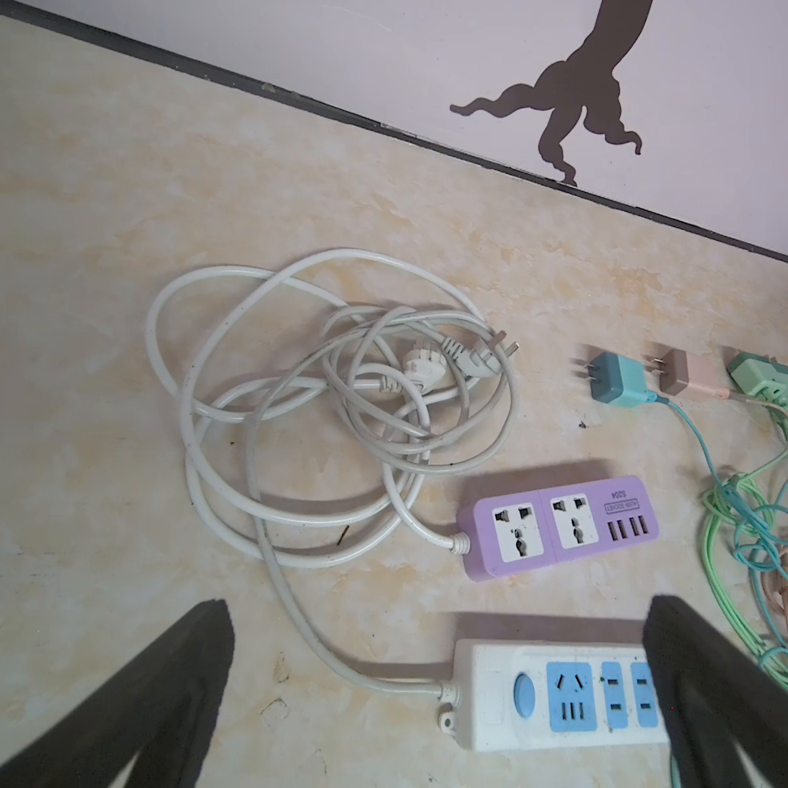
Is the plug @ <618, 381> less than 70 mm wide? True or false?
true
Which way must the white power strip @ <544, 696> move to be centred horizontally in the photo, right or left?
left
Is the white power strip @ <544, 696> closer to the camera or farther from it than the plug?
closer
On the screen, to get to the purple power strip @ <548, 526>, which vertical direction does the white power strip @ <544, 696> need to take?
up
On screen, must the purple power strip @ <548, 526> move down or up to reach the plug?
up
